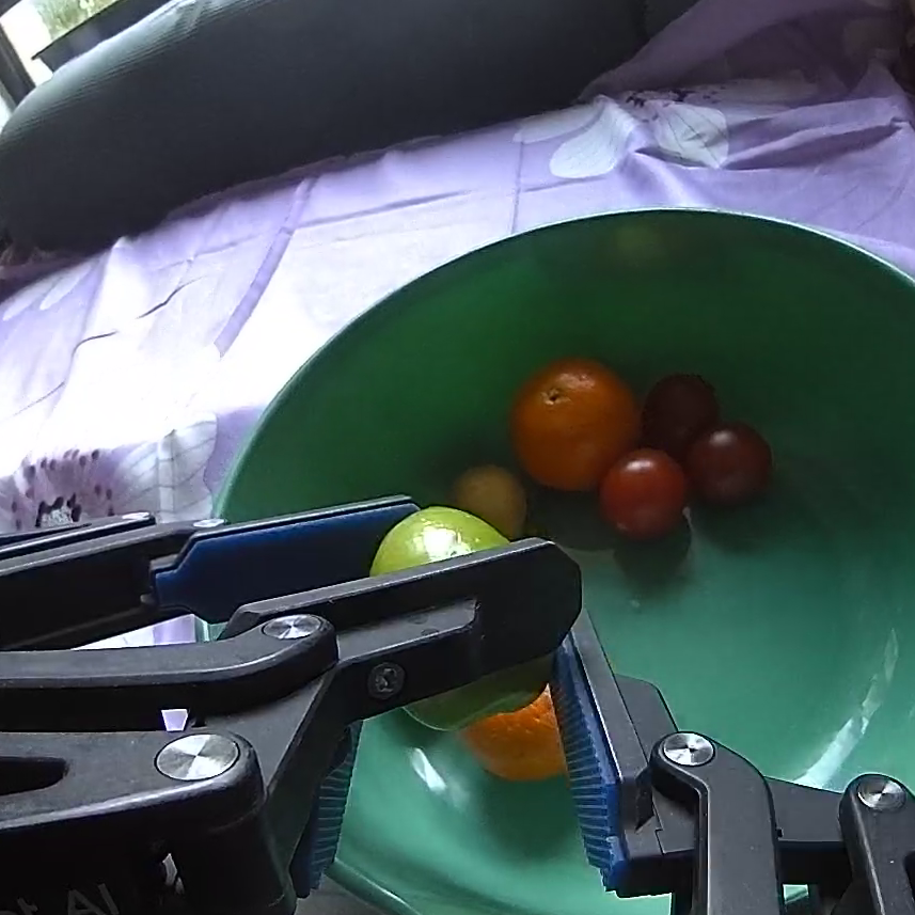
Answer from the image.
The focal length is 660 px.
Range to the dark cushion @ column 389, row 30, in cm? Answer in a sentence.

From where the picture was taken, the dark cushion @ column 389, row 30 is about 45.8 centimetres away.

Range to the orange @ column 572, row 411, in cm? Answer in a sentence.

From where the picture was taken, the orange @ column 572, row 411 is about 20.2 centimetres away.

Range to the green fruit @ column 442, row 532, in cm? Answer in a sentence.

From where the picture was taken, the green fruit @ column 442, row 532 is about 12.0 centimetres away.

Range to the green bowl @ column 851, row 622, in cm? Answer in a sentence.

From where the picture was taken, the green bowl @ column 851, row 622 is about 15.8 centimetres away.

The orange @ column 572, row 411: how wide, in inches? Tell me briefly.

The orange @ column 572, row 411 is approximately 1.6 inches in width.

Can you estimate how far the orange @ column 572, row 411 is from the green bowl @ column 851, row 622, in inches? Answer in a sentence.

The Euclidean distance from the green bowl @ column 851, row 622 to the orange @ column 572, row 411 measures 4.2 inches.

